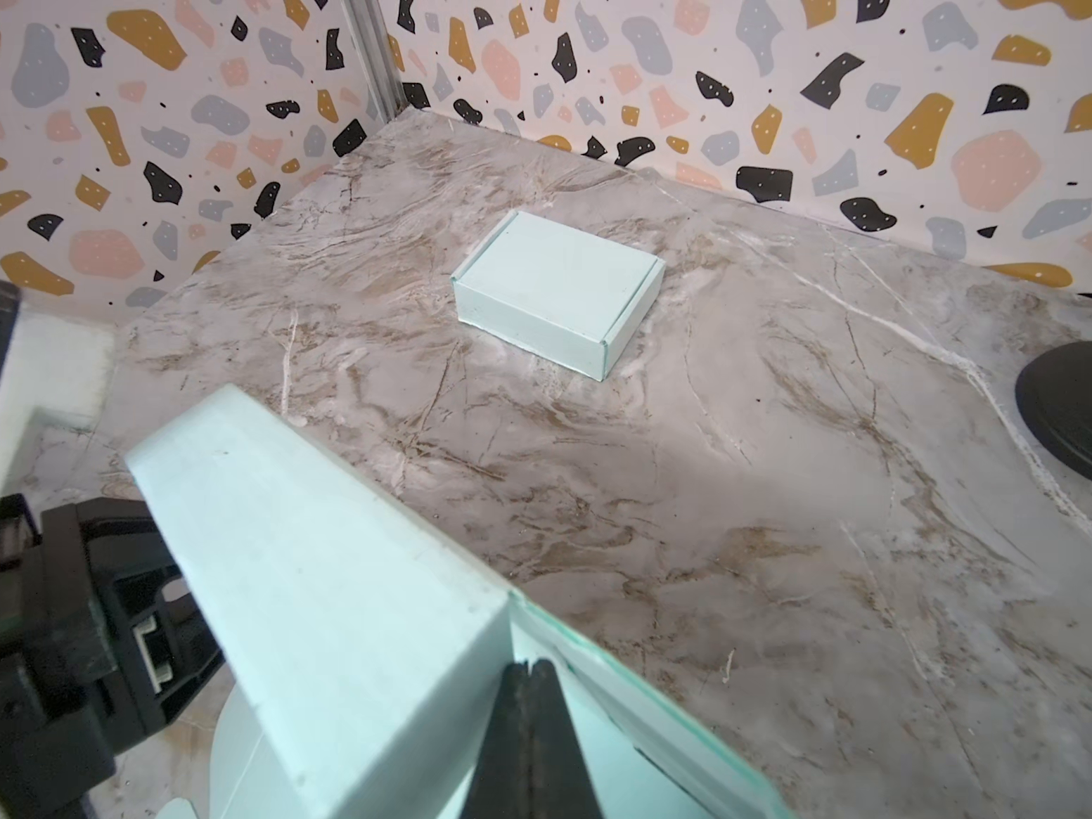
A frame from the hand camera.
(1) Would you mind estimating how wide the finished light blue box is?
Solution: 4 inches
